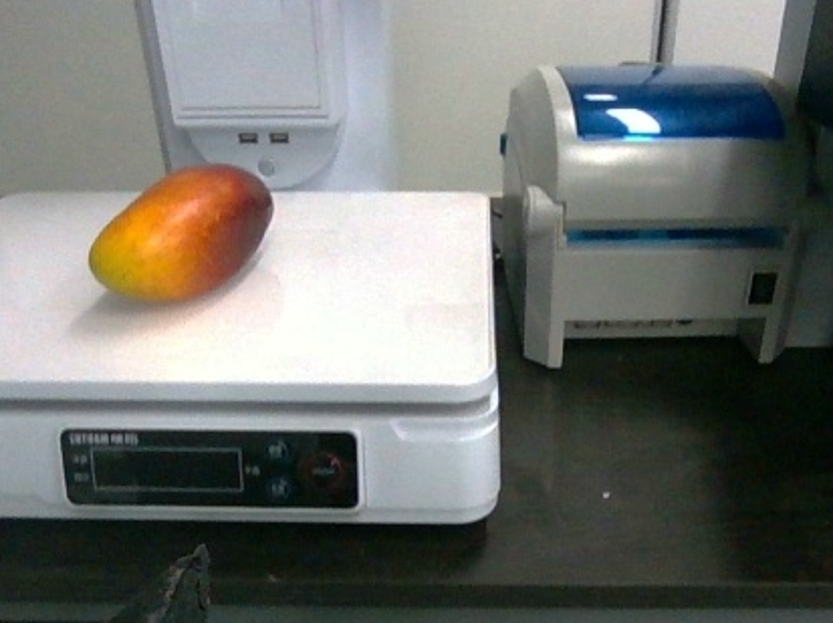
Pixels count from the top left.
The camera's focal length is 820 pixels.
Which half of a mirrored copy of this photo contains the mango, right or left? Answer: right
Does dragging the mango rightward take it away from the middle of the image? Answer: no
